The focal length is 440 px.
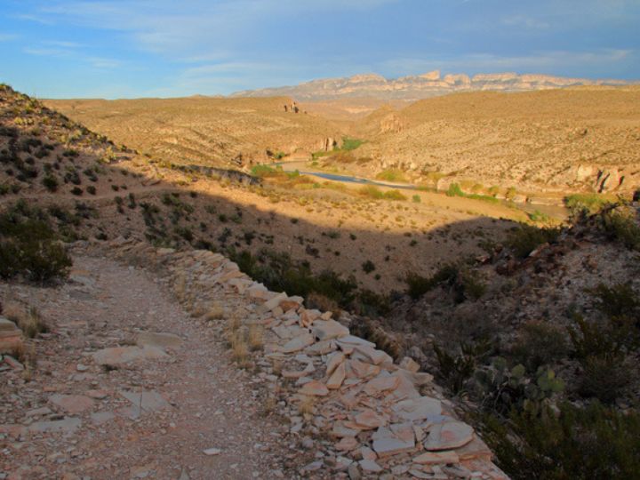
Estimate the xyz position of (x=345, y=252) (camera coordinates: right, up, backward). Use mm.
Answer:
(1470, -696, -25641)

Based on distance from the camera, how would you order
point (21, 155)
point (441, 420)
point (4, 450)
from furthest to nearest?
point (21, 155) > point (441, 420) > point (4, 450)

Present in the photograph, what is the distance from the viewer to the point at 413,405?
173 inches

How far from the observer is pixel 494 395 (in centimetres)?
556

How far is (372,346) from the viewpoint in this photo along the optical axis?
5801mm

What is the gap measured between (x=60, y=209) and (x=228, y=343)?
1499 cm

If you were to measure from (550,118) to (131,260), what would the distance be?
257ft

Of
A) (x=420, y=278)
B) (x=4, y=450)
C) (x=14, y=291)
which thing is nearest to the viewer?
(x=4, y=450)

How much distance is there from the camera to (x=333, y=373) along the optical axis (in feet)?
16.5

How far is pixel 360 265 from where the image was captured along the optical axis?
2455 centimetres

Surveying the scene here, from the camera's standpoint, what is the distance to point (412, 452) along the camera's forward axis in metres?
3.71

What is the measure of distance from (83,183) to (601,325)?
73.0ft

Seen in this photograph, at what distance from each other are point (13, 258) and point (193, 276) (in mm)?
3311

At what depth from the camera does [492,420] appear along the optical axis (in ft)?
13.1

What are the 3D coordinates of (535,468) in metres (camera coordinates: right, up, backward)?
(1.72, -1.82, -3.53)

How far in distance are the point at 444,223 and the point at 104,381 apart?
108 feet

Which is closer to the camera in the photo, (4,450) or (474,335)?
(4,450)

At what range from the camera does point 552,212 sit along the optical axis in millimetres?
52188

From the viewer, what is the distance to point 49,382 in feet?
14.9

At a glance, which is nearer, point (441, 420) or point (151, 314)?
point (441, 420)

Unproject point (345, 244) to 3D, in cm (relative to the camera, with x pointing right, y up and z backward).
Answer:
(152, -29, -2648)

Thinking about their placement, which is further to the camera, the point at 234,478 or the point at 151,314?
the point at 151,314

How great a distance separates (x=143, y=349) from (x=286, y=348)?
6.22 feet
